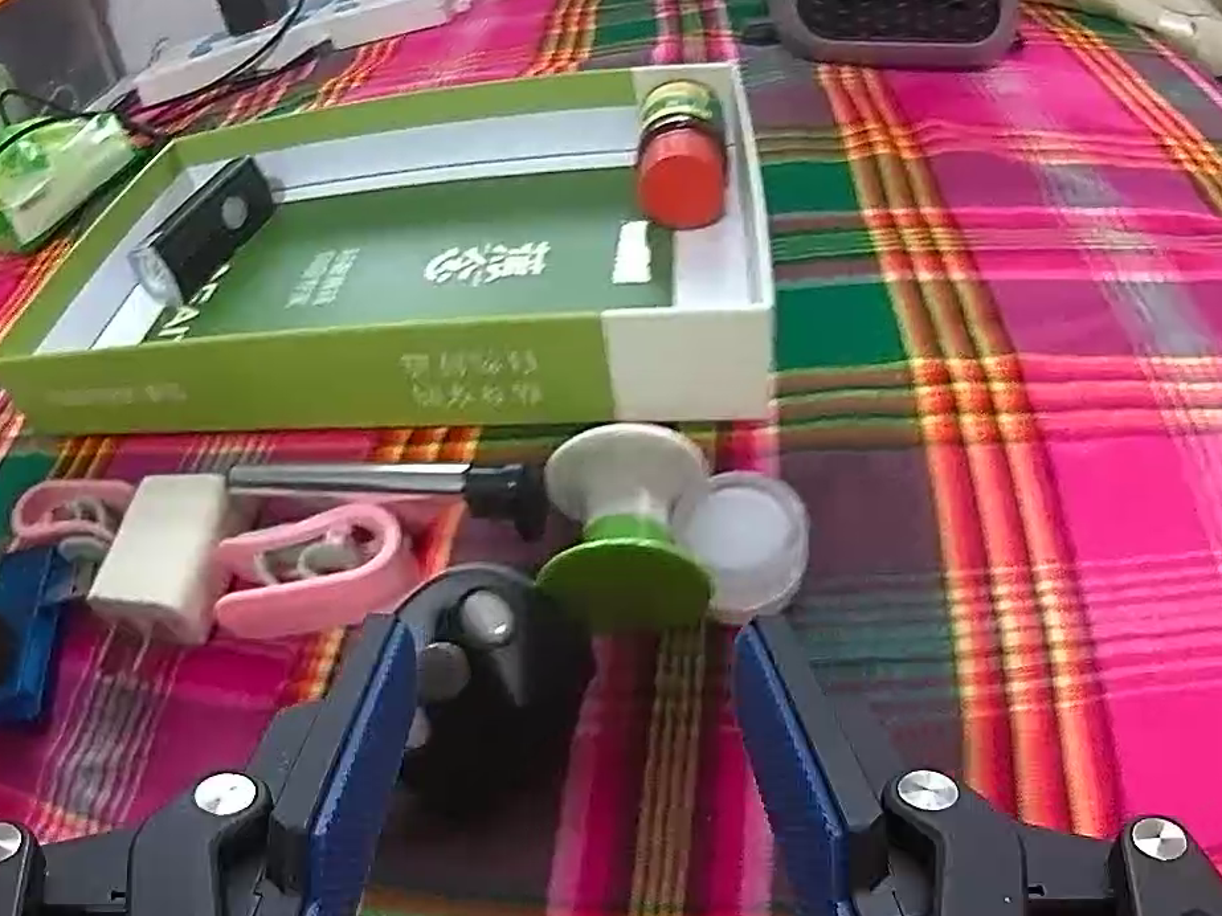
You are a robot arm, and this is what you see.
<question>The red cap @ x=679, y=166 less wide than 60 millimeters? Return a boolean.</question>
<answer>true</answer>
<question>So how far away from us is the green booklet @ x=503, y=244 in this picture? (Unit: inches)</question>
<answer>10.5 inches</answer>
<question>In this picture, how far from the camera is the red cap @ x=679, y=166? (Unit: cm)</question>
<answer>23.9 centimeters</answer>
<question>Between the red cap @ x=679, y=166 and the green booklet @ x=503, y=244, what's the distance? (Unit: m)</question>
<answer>0.064 meters</answer>
